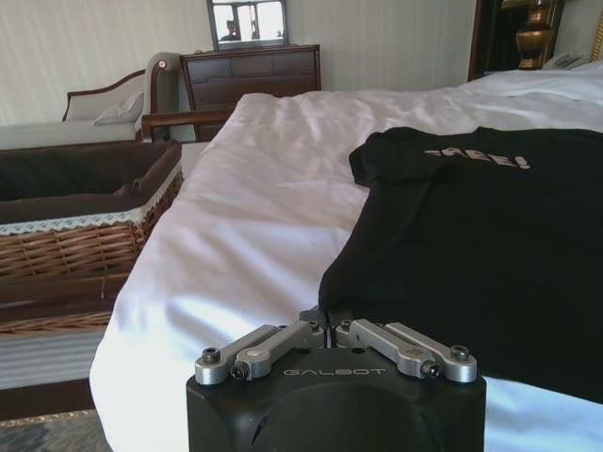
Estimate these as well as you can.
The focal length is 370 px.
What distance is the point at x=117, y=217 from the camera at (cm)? About 46.4 cm.
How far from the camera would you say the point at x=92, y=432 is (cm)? About 88.1 cm.
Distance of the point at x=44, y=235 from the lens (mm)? About 469 mm.
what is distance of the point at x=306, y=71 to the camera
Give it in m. About 3.058 m.
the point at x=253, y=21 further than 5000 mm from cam No.
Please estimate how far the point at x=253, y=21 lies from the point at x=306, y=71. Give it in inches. About 28.7 in.
